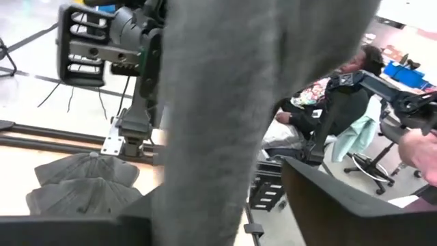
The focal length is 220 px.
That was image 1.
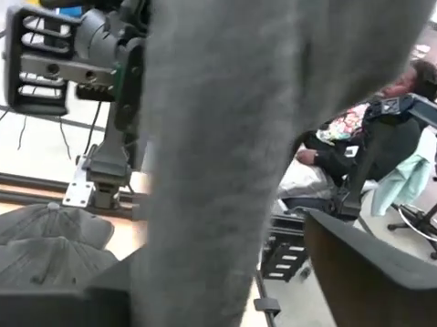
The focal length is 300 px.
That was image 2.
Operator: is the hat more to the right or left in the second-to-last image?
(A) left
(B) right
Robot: (A)
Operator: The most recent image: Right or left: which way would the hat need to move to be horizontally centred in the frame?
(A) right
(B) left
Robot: (A)
